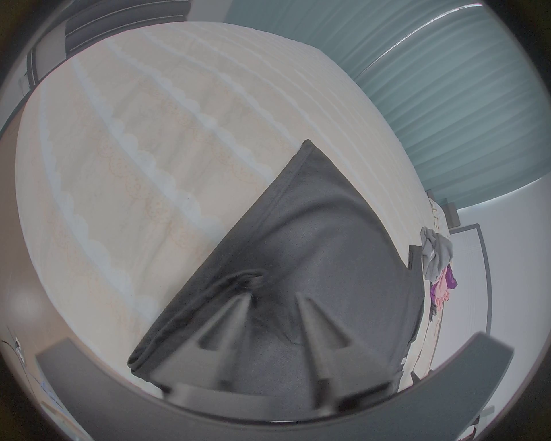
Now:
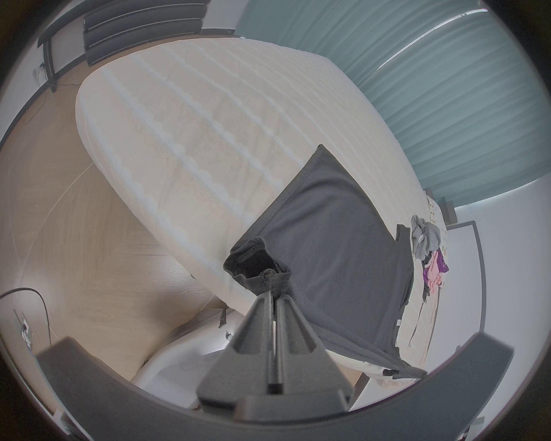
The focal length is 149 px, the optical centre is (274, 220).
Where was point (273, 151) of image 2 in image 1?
[208, 157]
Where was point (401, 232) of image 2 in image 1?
[413, 256]
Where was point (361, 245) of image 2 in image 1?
[368, 299]
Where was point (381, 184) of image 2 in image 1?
[391, 195]
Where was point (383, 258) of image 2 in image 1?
[394, 301]
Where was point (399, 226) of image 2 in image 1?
[411, 247]
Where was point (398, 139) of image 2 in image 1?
[398, 137]
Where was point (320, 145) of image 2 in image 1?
[306, 142]
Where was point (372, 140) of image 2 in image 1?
[376, 137]
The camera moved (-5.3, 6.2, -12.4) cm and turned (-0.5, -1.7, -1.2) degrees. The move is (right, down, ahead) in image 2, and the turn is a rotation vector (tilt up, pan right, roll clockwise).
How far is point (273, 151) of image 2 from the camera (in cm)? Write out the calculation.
Same point in image 1: (208, 157)
Lens distortion: too large to triangulate
Depth by eye ~ 25.0 cm
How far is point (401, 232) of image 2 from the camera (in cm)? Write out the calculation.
Same point in image 1: (413, 256)
Lens distortion: too large to triangulate
Depth by eye ~ 43.0 cm
